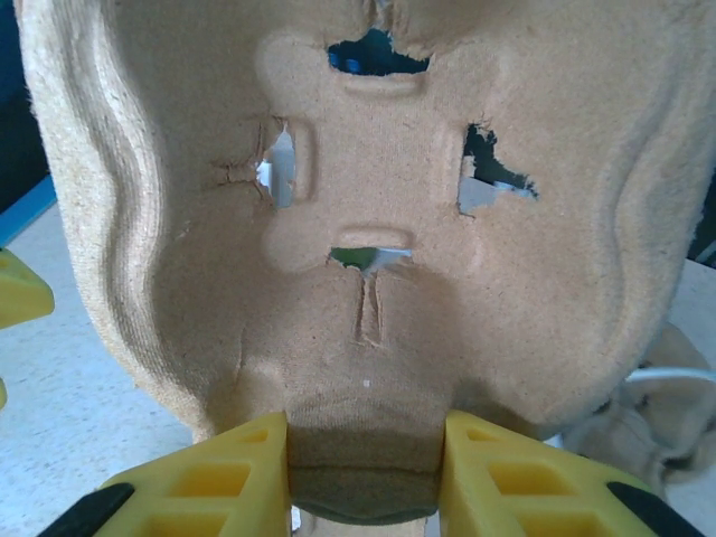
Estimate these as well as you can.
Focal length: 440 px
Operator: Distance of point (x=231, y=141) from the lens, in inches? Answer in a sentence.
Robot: Point (x=231, y=141) has a depth from the camera of 3.5 inches.
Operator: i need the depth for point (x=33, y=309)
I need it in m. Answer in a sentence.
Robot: From where the picture was taken, point (x=33, y=309) is about 0.215 meters away.
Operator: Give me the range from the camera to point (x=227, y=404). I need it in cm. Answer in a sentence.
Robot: From the viewpoint of this photo, point (x=227, y=404) is 9.1 centimeters away.
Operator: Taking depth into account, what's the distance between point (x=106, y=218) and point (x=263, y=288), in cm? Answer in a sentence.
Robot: Taking depth into account, point (x=106, y=218) and point (x=263, y=288) are 3.9 centimeters apart.
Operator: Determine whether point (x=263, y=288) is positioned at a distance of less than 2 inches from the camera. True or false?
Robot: False.
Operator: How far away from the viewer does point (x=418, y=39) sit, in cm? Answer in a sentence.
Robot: Point (x=418, y=39) has a depth from the camera of 8.4 centimeters.
